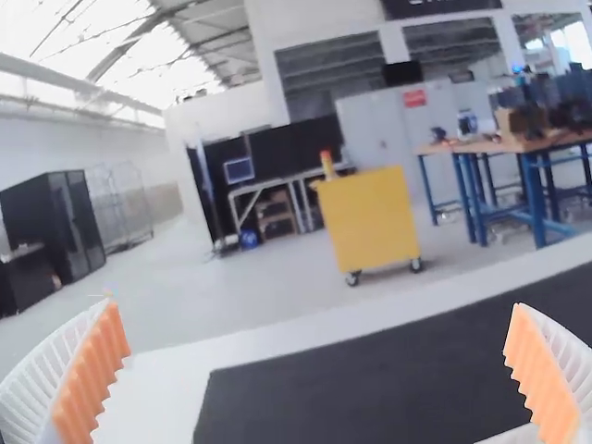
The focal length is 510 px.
Q: How far would I have to move to get from pixel (x=186, y=314) to pixel (x=265, y=302) in a straight line (m)? Answer in JSON.
A: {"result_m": 0.74}
Q: is pixel (x=537, y=291) more distant from the lens than pixel (x=186, y=314)
Answer in JSON.
A: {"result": false}
Q: What is the Euclidean distance between pixel (x=438, y=239) and pixel (x=414, y=266) (m)? Answer in JSON.
A: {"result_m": 1.17}
Q: How much further away from here is pixel (x=438, y=239) than pixel (x=163, y=375) (m)? Answer in JSON.
A: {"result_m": 4.35}
